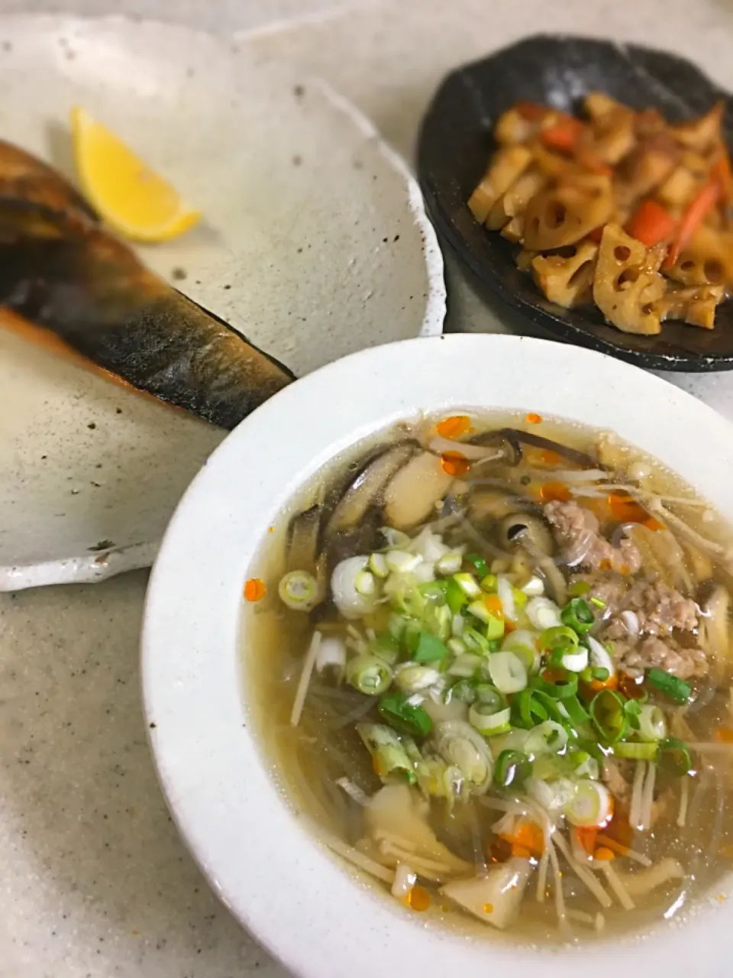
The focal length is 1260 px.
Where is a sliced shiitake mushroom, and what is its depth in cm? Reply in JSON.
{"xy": [550, 447], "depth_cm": 34.2}
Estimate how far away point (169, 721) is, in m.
0.280
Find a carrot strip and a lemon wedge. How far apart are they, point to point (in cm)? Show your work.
Carrot strip: pixel (693, 220), depth ≈ 41.2 cm
Lemon wedge: pixel (126, 186), depth ≈ 41.1 cm
Difference across the image ≈ 18.5 cm
Depth difference = 41.2 - 41.1 = 0.1 cm
Straight-line distance = √(difference across the image² + depth difference²) = √(18.5² + 0.1²) = 18.5 cm
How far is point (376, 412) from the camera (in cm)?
32.5
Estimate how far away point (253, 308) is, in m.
0.399
